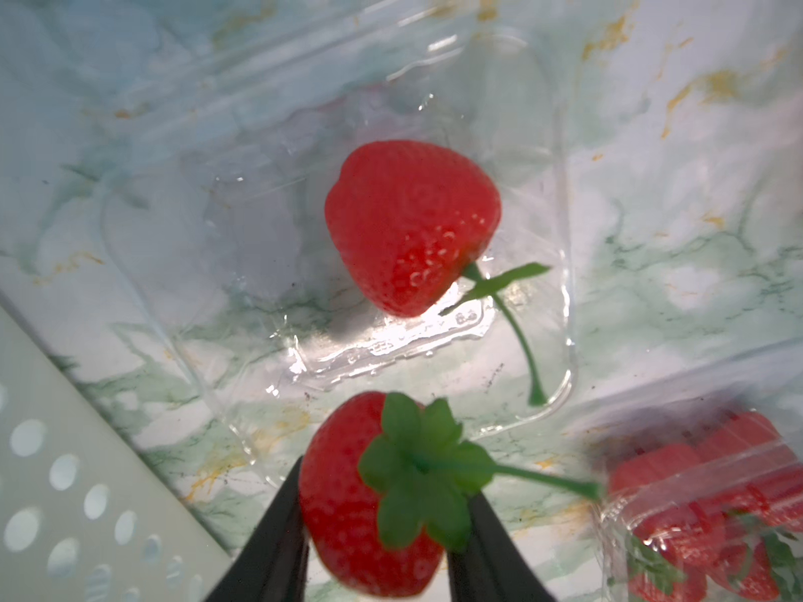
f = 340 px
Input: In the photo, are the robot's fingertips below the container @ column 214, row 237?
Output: yes
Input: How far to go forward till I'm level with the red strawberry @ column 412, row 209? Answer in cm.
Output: 1.7 cm
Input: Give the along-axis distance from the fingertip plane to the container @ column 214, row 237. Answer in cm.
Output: 3.7 cm
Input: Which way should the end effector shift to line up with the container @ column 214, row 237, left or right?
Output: left
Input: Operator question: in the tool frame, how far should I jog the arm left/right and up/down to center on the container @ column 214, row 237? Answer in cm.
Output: 4.9 cm to the left, 5.3 cm up
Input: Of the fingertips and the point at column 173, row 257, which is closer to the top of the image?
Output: the point at column 173, row 257
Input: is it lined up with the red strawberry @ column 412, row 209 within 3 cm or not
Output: no
